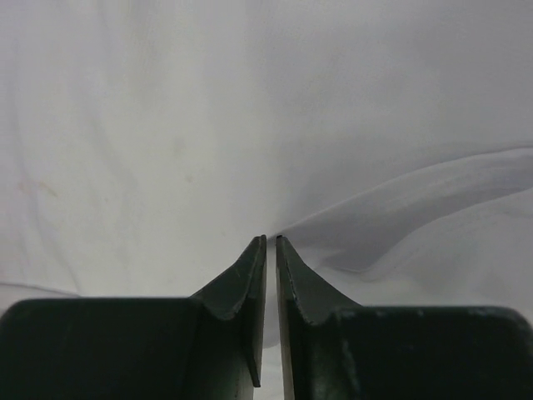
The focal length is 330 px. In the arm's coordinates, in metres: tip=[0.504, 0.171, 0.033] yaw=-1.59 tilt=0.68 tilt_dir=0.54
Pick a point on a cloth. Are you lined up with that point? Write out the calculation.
Cloth: pixel (175, 131)
Spot straight below the gripper: (284, 230)
Gap right in the image: about -0.060 m
Gap up in the image: about 0.047 m
Image right, in the arm's axes = (cos(yaw), sin(yaw)) = (cos(-1.59), sin(-1.59)) = (-0.019, -1.000)
Image up, in the arm's axes = (-sin(yaw), cos(yaw)) = (1.000, -0.019)
Move = gap right * image right + gap up * image up = -0.060 * (-0.019, -1.000) + 0.047 * (1.000, -0.019) = (0.048, 0.059) m
New position = tip + move = (0.504, 0.171) + (0.048, 0.059) = (0.552, 0.230) m
Distance to move = sqrt(0.048^2 + 0.059^2) = 0.076 m
Lined up (within 0.02 m)? 0.076 >= 0.02, so no
